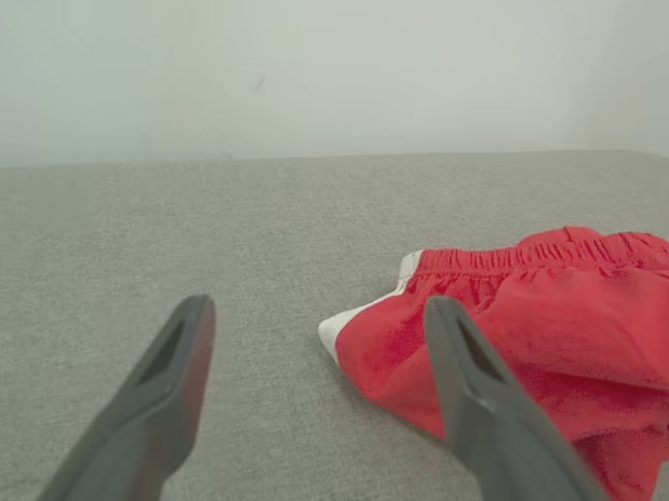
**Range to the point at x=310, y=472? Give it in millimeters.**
218 mm.

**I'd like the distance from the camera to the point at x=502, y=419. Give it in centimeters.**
The camera is 8.1 cm from the point at x=502, y=419.

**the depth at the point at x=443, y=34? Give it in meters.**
It's 0.628 m away.

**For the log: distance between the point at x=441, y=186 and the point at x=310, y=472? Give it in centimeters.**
Best guess: 29.4 cm.

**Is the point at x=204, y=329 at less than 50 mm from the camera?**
No

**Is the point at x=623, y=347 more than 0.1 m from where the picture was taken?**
Yes

